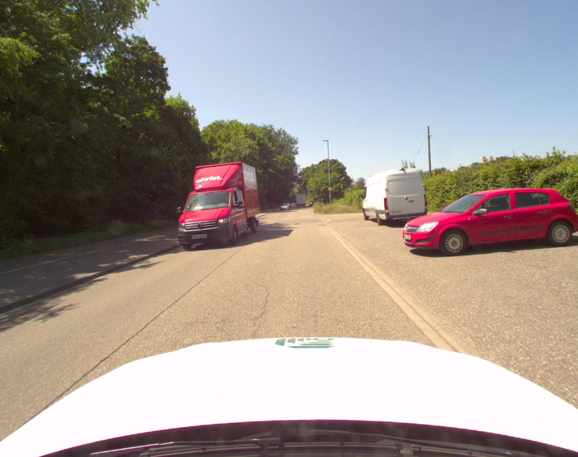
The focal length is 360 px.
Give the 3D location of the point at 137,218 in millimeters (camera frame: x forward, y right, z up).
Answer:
(26203, -10840, 794)

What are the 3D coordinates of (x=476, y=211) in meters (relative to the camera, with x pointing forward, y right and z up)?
(8.46, 4.49, 0.40)

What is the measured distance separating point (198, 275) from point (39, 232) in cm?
1515

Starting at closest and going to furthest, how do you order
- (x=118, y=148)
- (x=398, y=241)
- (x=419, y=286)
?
(x=419, y=286) → (x=398, y=241) → (x=118, y=148)

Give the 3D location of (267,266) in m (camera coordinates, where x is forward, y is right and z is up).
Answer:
(8.38, -0.48, -0.85)

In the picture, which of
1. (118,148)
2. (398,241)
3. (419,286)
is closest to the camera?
(419,286)

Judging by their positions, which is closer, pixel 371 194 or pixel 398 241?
pixel 398 241

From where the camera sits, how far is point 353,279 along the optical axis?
6755 mm

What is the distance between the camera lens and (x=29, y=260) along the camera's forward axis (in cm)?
1140

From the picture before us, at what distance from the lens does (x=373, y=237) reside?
13.2 metres

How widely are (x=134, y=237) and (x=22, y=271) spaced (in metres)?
8.94

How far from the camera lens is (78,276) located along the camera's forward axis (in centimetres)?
872

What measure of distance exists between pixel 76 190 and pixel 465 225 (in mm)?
16505

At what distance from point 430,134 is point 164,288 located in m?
33.2

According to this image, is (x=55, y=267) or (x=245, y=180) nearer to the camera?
(x=55, y=267)

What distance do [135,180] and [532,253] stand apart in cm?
2142

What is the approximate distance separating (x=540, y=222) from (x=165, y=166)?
69.7 ft

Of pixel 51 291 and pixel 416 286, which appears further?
pixel 51 291

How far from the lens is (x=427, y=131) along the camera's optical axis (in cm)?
3510

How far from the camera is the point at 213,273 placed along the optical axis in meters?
7.84

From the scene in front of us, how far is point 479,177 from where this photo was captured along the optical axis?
641 inches

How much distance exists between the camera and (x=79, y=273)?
29.6 feet

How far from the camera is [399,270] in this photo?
736 cm
